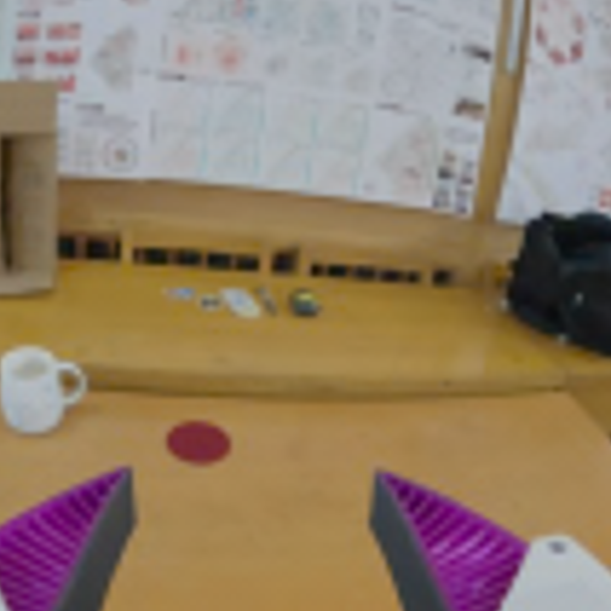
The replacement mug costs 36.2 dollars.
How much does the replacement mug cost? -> The replacement mug costs 36.2 dollars.
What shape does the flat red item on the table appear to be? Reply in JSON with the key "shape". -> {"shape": "round"}
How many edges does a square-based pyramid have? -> A square-based pyramid has eight edges.
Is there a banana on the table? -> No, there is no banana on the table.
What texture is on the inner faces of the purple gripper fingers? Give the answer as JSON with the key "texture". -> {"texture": "ridged"}
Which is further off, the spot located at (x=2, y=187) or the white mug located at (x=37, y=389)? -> The spot located at (x=2, y=187)
